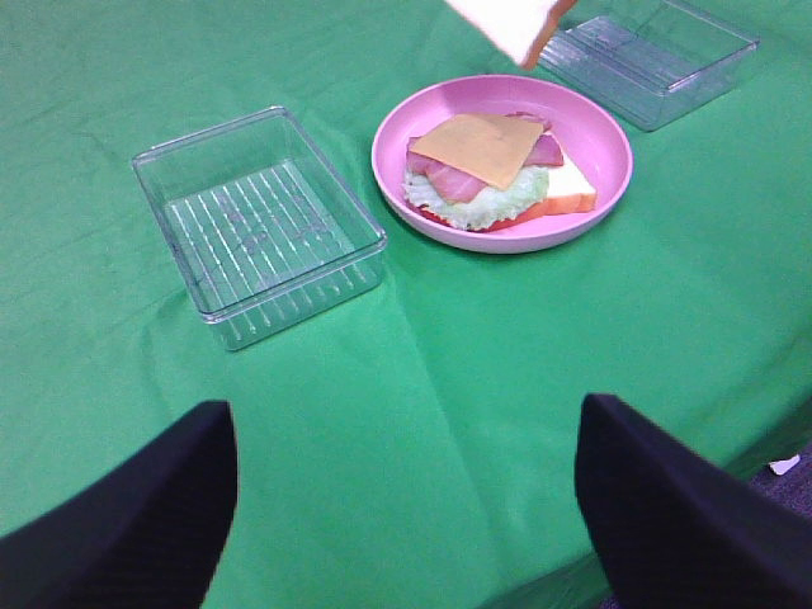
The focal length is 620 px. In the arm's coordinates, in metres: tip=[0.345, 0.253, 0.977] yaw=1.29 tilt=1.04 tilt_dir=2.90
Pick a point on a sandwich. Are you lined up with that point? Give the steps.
Sandwich: pixel (484, 171)
Going straight down, the gripper lands: below the image
Offset right in the image ≈ 0.055 m
Offset up in the image ≈ 0.310 m
Image right, in the arm's axes = (cos(yaw), sin(yaw)) = (cos(1.29), sin(1.29)) = (0.277, 0.961)
Image up, in the arm's axes = (-sin(yaw), cos(yaw)) = (-0.961, 0.277)
Move = offset right × image right + offset up × image up = 0.055 × (0.277, 0.961) + 0.310 × (-0.961, 0.277) = (-0.283, 0.139) m
Target = tip + move = (0.345, 0.253) + (-0.283, 0.139) = (0.062, 0.392) m
Length of the move = √((-0.283)² + 0.139²) = 0.315 m
Lined up (within 0.02 m)? 0.315 ≥ 0.02, so no
